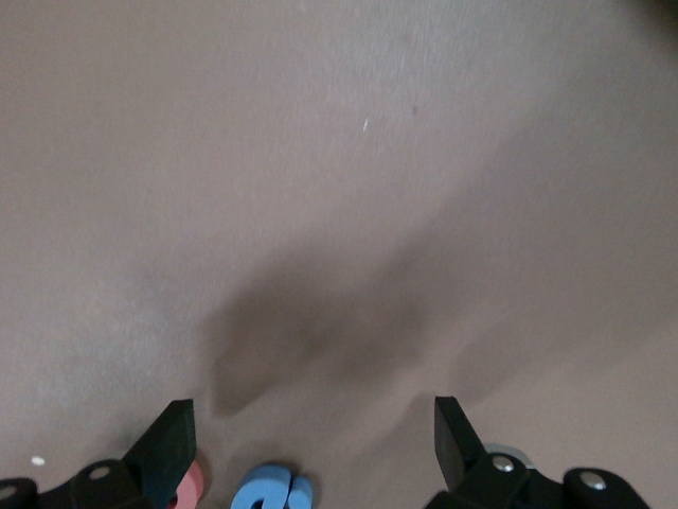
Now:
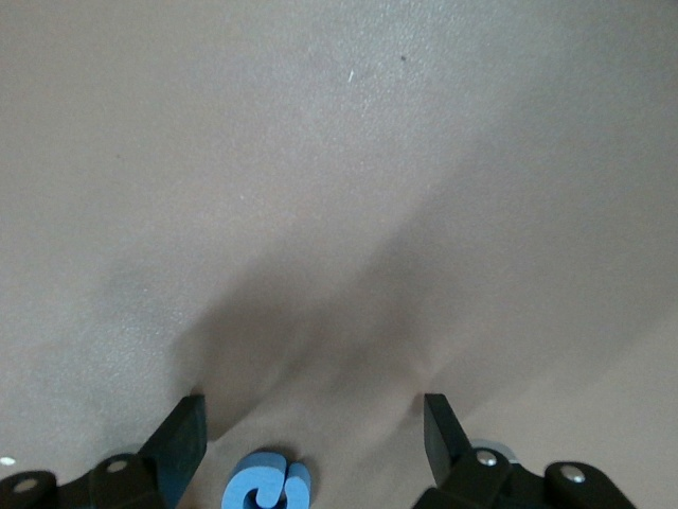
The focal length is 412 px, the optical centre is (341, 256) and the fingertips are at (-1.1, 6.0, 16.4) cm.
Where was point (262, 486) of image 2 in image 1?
[267, 497]
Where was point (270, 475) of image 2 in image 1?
[275, 487]
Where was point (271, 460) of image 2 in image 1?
[277, 473]
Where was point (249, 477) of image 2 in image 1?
[256, 489]
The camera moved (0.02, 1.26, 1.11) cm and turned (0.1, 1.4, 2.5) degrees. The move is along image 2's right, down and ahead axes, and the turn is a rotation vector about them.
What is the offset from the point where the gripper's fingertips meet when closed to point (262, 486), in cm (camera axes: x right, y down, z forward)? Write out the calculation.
In image 1: (267, 497)
Lens distortion: small
With the camera's turn undone = (267, 497) rotated by (-0.1, -1.4, -2.5) degrees = (267, 502)
Parallax in y = 502 - 486 = 16 px
Pixels from centre = 502 - 256 = 246 px
Depth = (focal length · move down - pixels from centre · move ahead) / parallax = (412 · 1.26 - 246 · 1.11) / 16 = (519.12 - 273.06) / 16 = 246.06 / 16 = 15.4 cm
Right of the camera = (x - centre x) · depth / focal length = (262 - 341) · 15.4 / 412 = -3.0 cm
Down from the camera = (y - centre y) · depth / focal length = (486 - 256) · 15.4 / 412 = 8.6 cm
From the fingertips = (right, down, depth) - fingertips = (-3.0, 8.6, 15.4) - (-1.1, 6.0, 16.4) = (-1.9, 2.6, -1.0) cm
Between the fingers? no
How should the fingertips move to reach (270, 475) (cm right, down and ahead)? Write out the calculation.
In image 1: (275, 487)
Lens distortion: small
With the camera's turn undone = (275, 487) rotated by (-0.1, -1.4, -2.5) degrees = (275, 492)
Parallax in y = 492 - 475 = 17 px
Pixels from centre = 492 - 256 = 236 px
Depth = (focal length · move down - pixels from centre · move ahead) / parallax = (412 · 1.26 - 236 · 1.11) / 17 = (519.12 - 261.96) / 17 = 257.16 / 17 = 15.1 cm
Right of the camera = (x - centre x) · depth / focal length = (270 - 341) · 15.1 / 412 = -2.6 cm
Down from the camera = (y - centre y) · depth / focal length = (475 - 256) · 15.1 / 412 = 8.0 cm
From the fingertips = (right, down, depth) - fingertips = (-2.6, 8.0, 15.1) - (-1.1, 6.0, 16.4) = (-1.5, 2.0, -1.3) cm
Between the fingers? no
